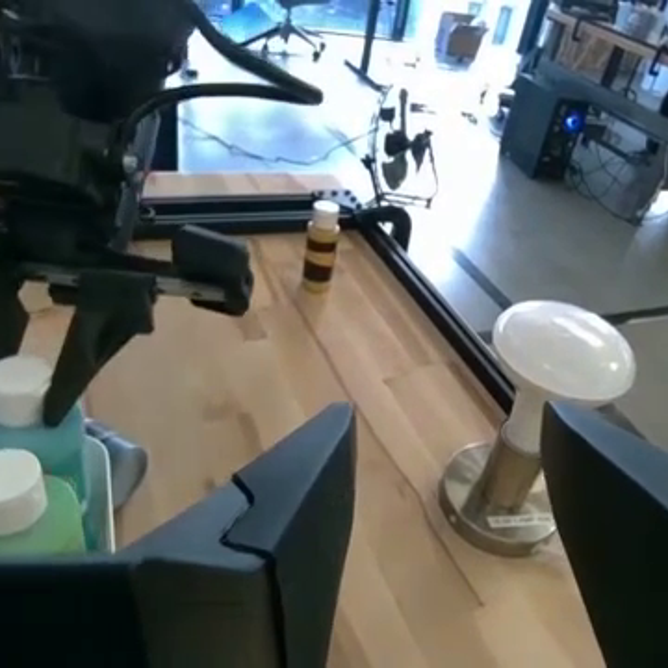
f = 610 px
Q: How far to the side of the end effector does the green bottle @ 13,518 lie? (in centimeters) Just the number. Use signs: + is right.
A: -16.2
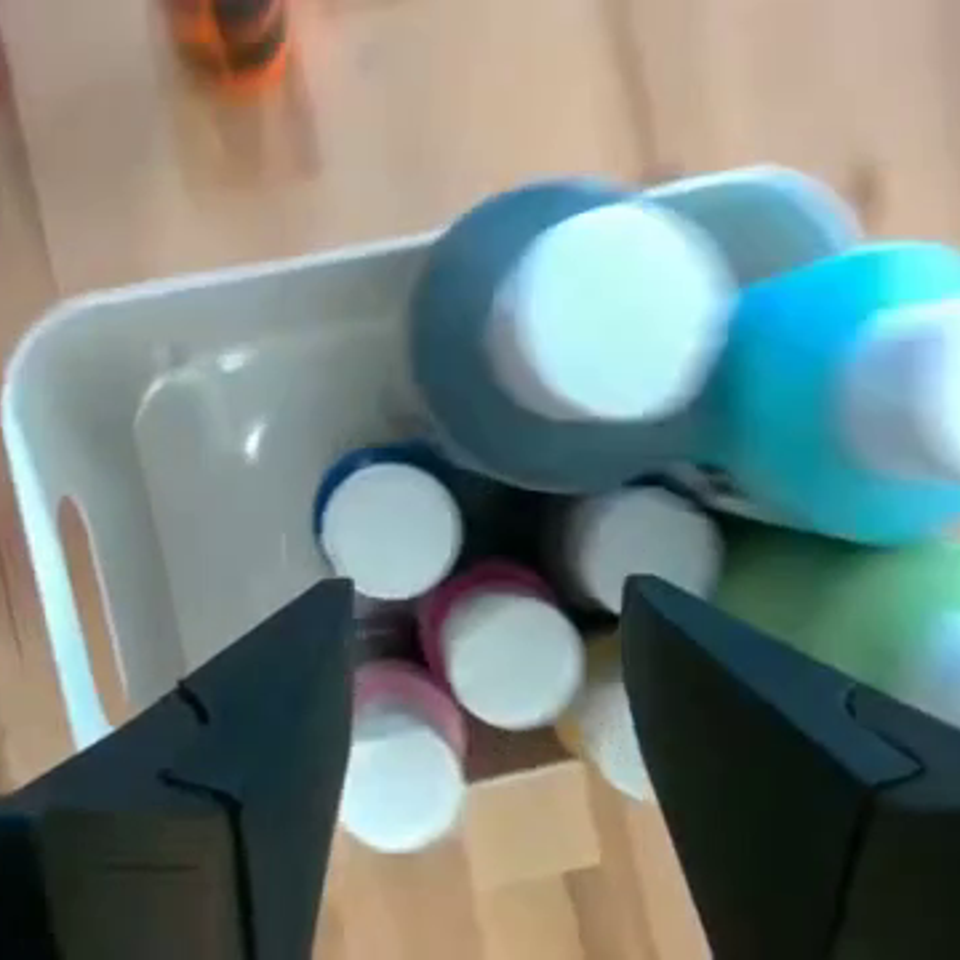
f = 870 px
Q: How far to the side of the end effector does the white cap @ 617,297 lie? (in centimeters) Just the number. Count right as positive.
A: 1.3
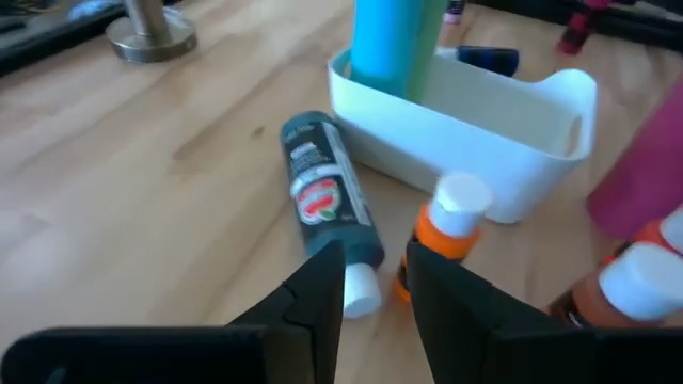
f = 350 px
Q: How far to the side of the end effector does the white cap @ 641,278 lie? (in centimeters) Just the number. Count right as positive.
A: 11.2
